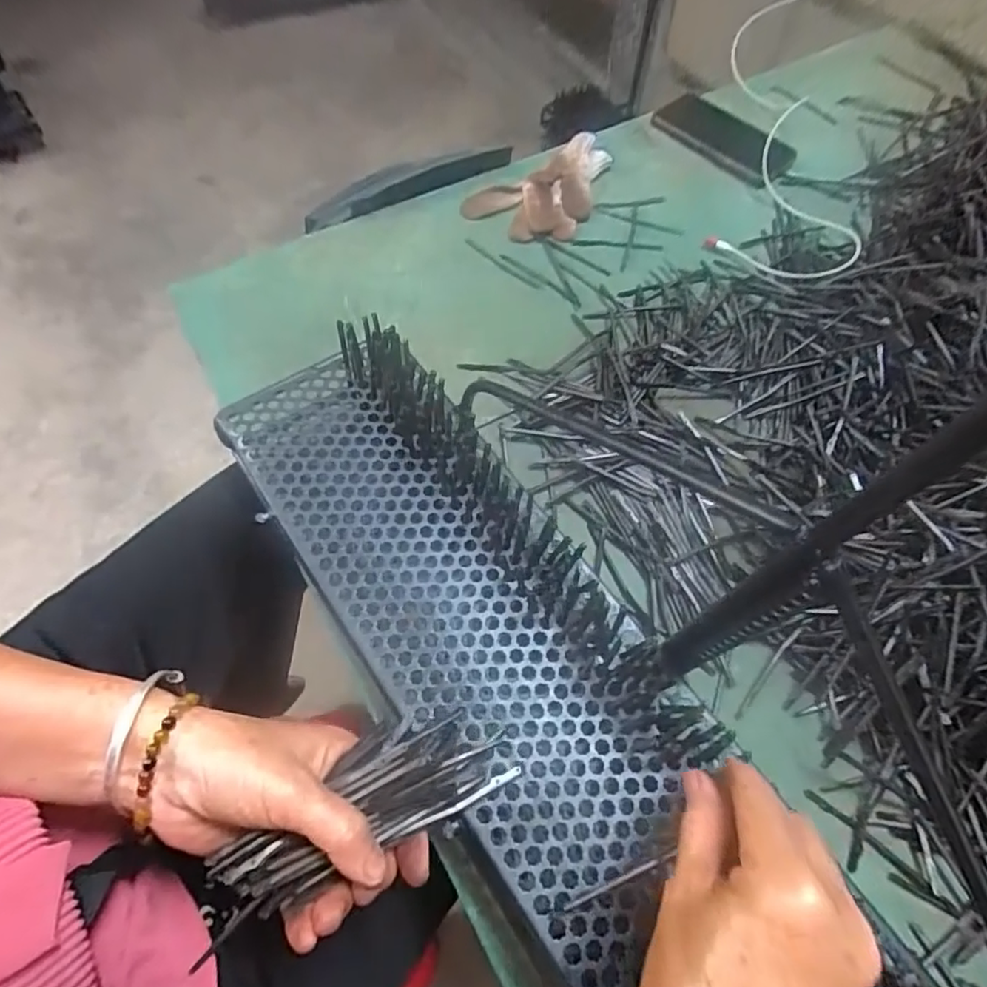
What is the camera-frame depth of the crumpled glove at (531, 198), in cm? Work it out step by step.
Edges: (461, 213), (595, 137)
Physical size across the line of sight ≈ 16.7 cm
Size in pixels = √((595 − 461)² + (213 − 137)²) = 154 px
Focal length ≈ 590 px
Depth = focal length × physical size / size in pixels = 590 × 16.7 / 154 = 64.0 cm
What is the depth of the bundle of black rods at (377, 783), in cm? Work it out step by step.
Edges: (192, 969), (521, 774)
Physical size across the line of sight ≈ 18.4 cm
Size in pixels = √((521 − 192)² + (969 − 774)²) = 382 px
Depth = focal length × physical size / size in pixels = 590 × 18.4 / 382 = 28.4 cm
